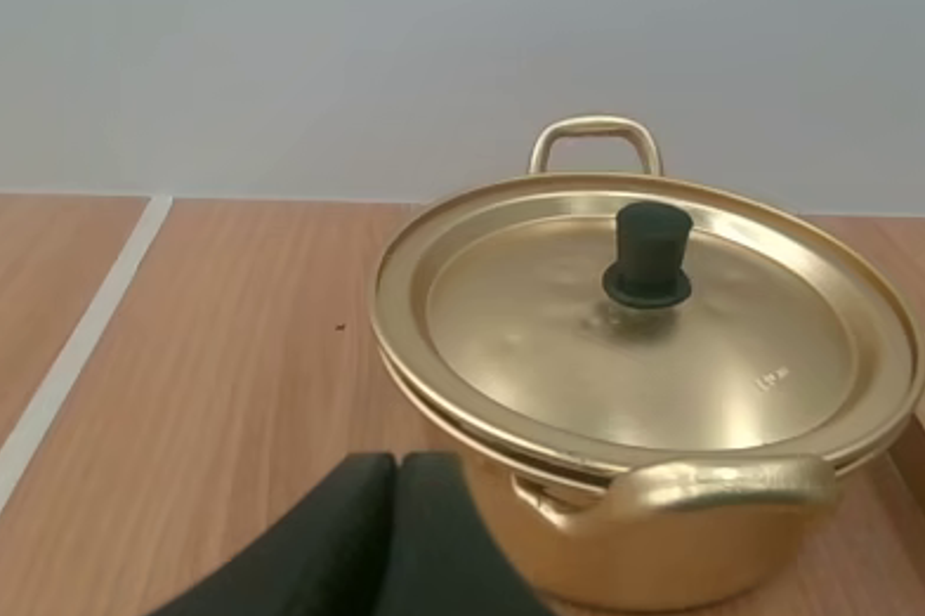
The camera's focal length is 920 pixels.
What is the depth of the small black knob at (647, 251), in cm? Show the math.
Actual size ≈ 3.2 cm
Edge pixels: (645, 311), (649, 202)
Size in the image = √((649 − 645)² + (311 − 202)²) = 109 px
Distance = focal length × actual size / size in the image = 920 × 3.2 / 109 = 27.0 cm
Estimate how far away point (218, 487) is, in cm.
31.0
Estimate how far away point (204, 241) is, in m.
0.449
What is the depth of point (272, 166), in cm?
47.8
